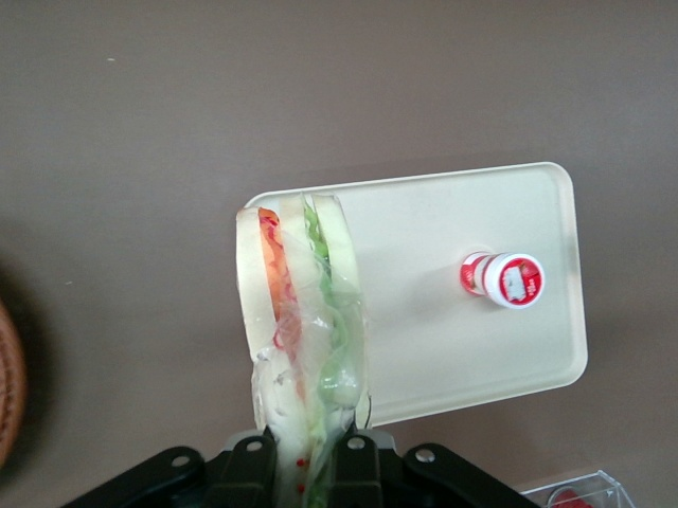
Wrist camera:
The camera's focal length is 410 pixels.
Operator: Hey, which is nearer the camera, the tray at (424, 349) or the sandwich at (302, 318)?
Robot: The sandwich, I think.
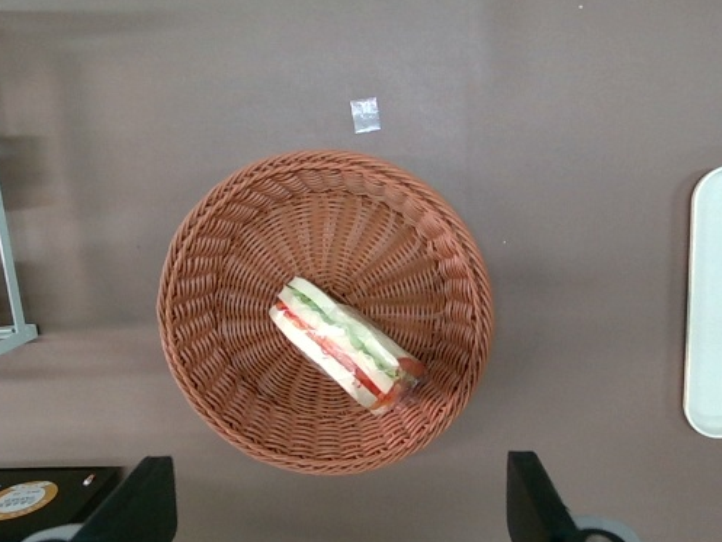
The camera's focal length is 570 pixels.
Operator: Hey, which is nearer the camera, the surface at (536, 477) or the surface at (279, 406)?
Robot: The surface at (536, 477), I think.
